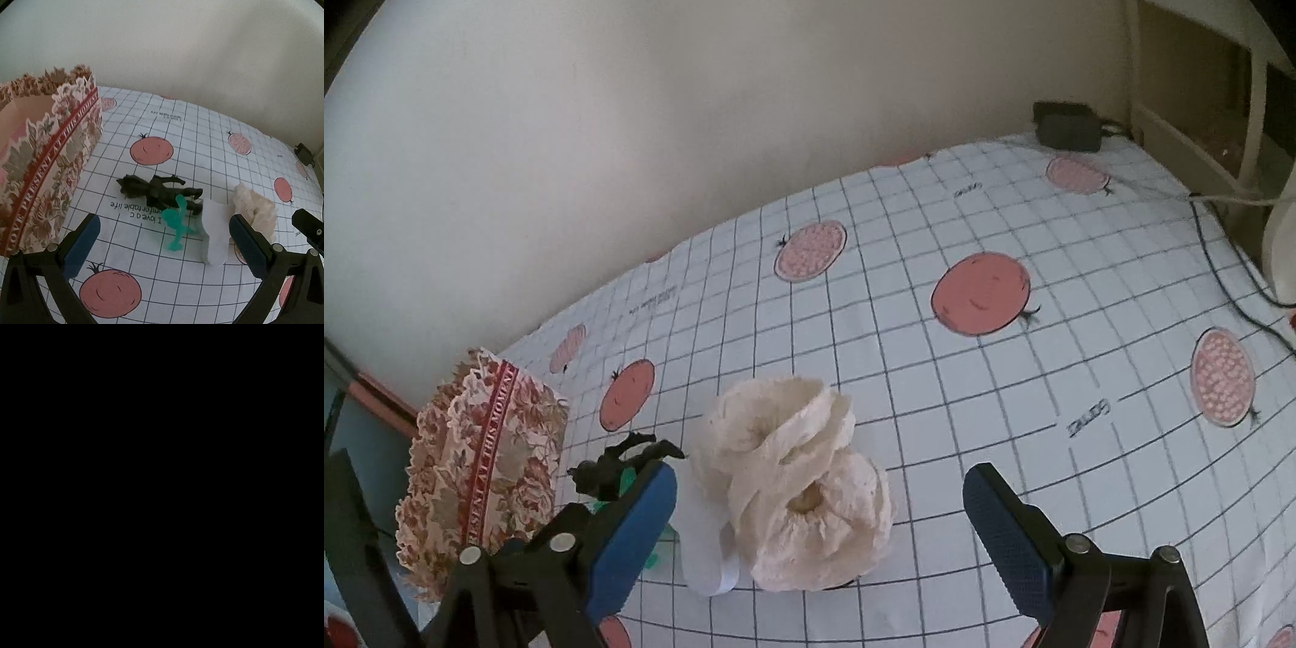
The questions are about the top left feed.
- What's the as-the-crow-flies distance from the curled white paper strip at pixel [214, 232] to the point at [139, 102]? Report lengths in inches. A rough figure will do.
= 12
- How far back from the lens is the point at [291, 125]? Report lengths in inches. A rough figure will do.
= 15
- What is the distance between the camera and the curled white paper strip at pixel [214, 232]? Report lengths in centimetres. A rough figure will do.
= 16
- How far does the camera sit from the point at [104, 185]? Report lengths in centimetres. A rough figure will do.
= 20
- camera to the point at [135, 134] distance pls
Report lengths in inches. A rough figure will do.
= 10
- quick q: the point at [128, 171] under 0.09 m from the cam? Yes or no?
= No
